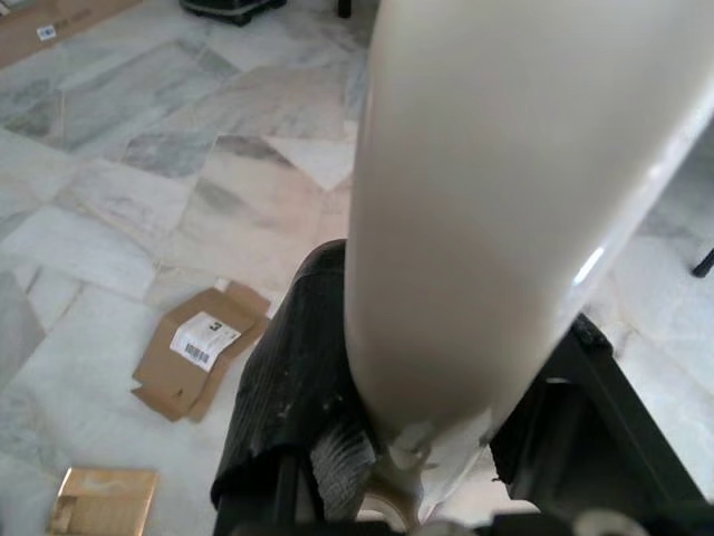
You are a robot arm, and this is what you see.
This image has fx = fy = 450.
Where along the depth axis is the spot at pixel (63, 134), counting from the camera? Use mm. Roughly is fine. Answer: ~1147mm
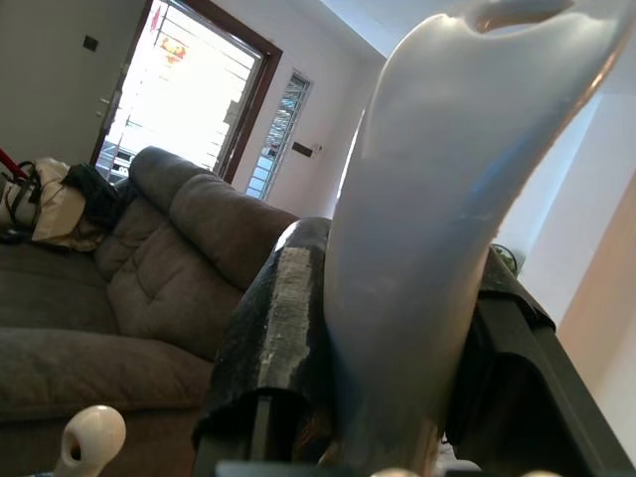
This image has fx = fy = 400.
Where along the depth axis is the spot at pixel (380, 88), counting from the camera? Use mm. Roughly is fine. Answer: ~68mm
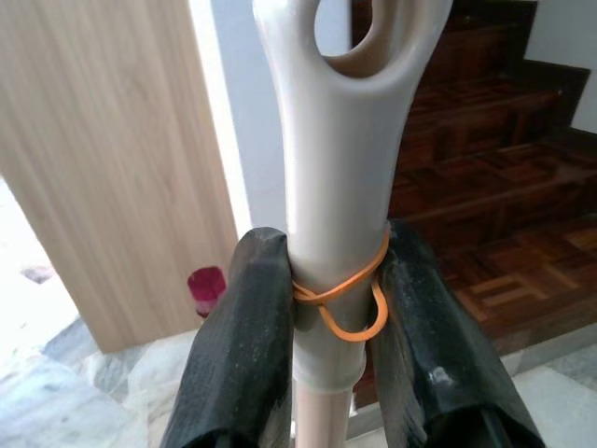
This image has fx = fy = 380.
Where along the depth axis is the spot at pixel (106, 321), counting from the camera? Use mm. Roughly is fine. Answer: ~1075mm
